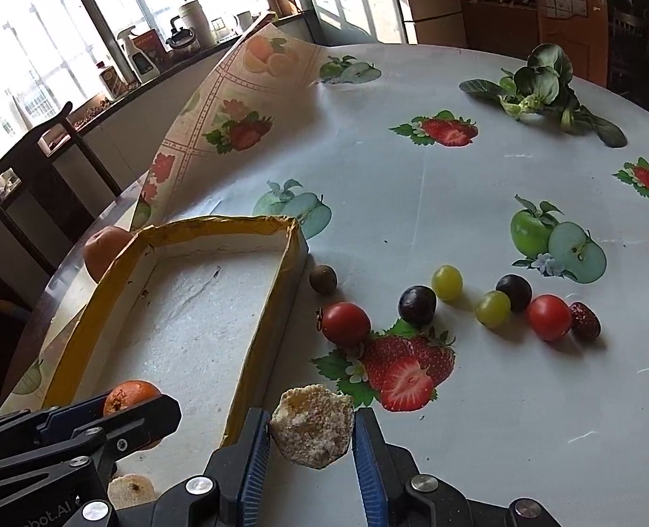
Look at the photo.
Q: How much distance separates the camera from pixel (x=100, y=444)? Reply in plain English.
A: The estimated depth of pixel (x=100, y=444) from the camera is 9.5 cm.
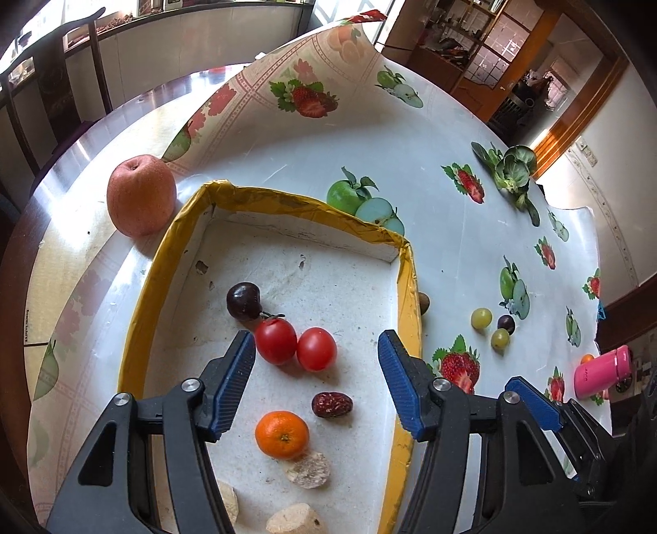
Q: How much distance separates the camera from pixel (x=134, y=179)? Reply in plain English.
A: The estimated depth of pixel (x=134, y=179) from the camera is 15.1 cm.
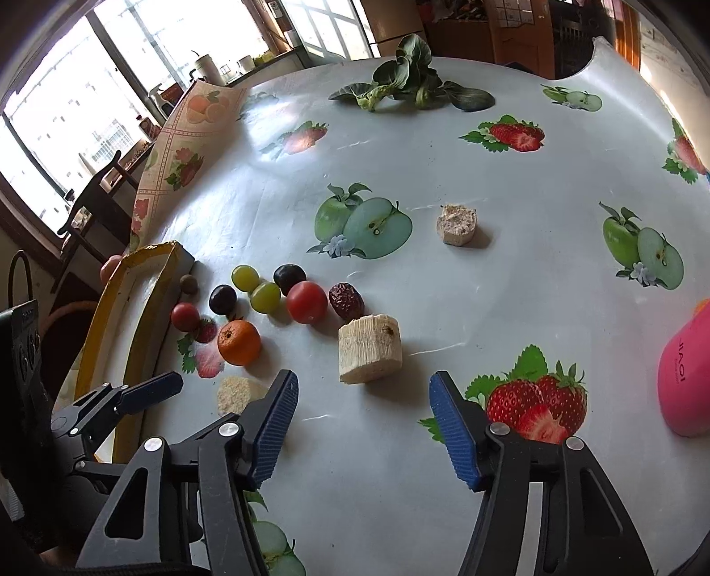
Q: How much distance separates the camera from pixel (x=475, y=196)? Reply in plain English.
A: The estimated depth of pixel (x=475, y=196) from the camera is 20.3 cm.
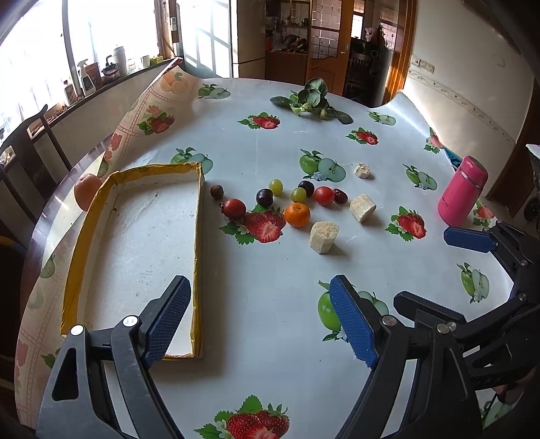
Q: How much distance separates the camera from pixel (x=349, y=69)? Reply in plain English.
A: The estimated depth of pixel (x=349, y=69) from the camera is 218.7 cm.
